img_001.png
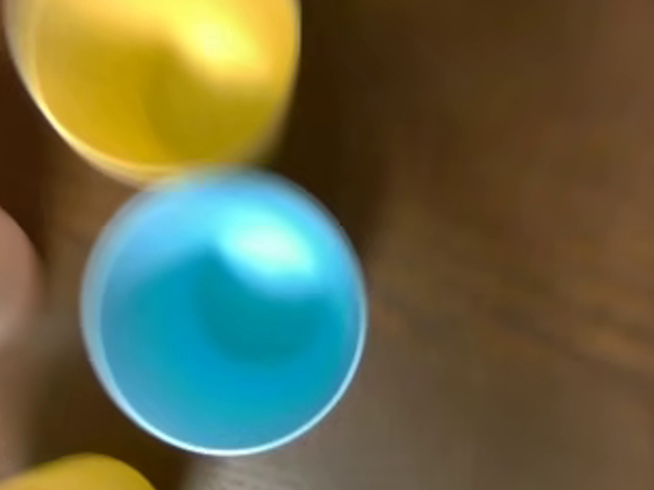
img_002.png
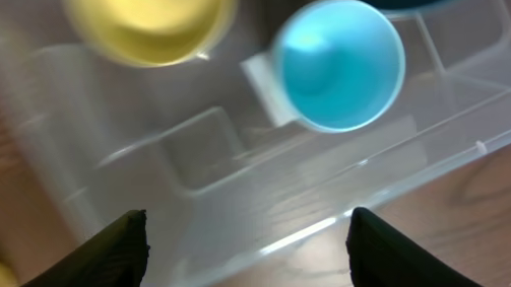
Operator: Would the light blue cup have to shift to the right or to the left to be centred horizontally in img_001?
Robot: Right.
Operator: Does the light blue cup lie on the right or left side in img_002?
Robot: Right.
